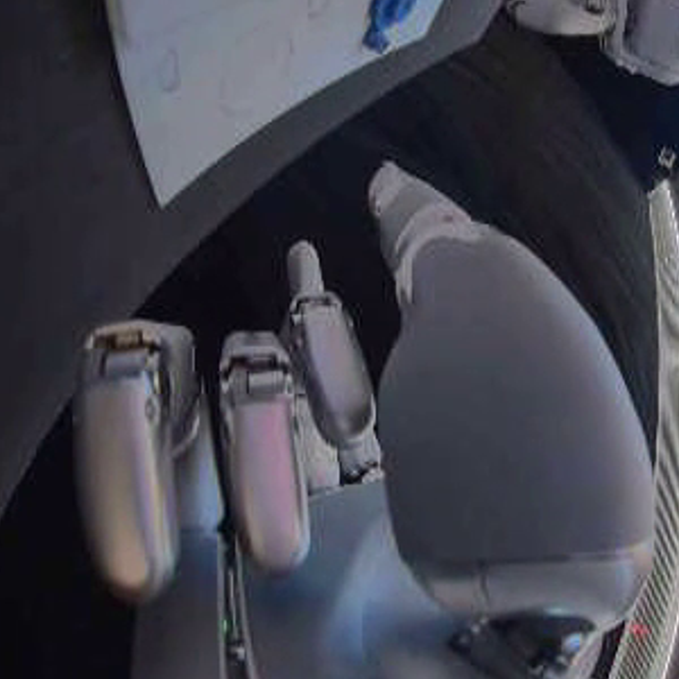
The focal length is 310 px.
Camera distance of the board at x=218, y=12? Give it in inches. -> It's about 4.7 inches away.
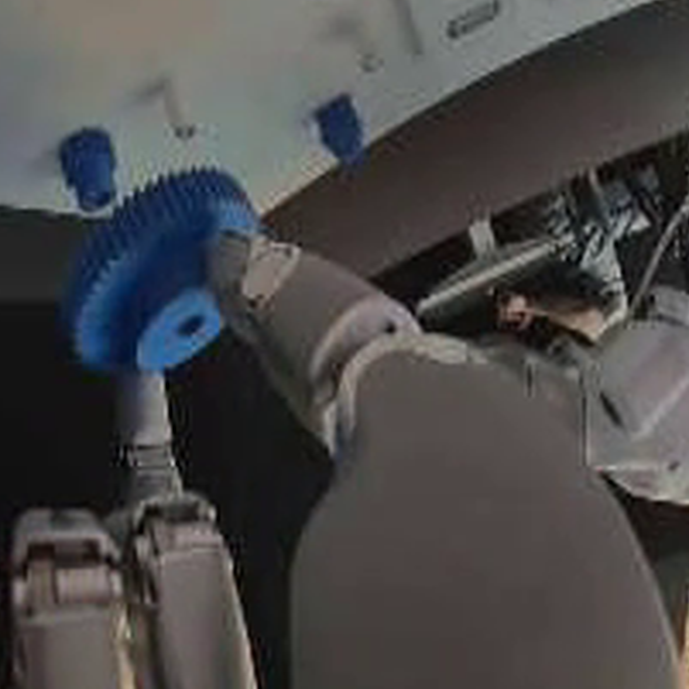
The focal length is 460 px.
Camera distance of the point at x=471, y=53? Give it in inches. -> It's about 9.0 inches away.
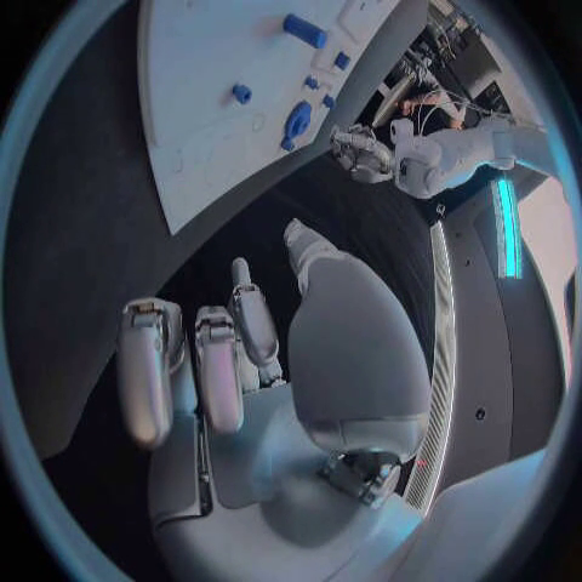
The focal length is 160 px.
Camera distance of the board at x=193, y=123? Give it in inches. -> It's about 3.9 inches away.
